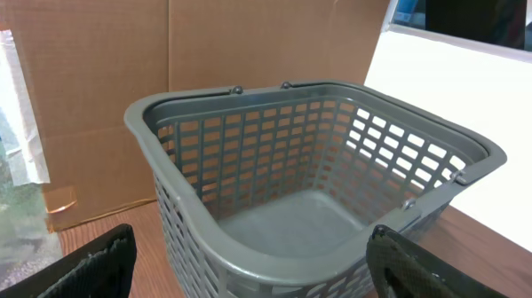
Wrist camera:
Question: right shift needed to reach the cardboard box at (126, 40)? Answer yes or no.
Answer: no

Question: Approach-axis distance from fingertips to the cardboard box at (126, 40), please. Report lengths in inches.
Answer: 14.5in

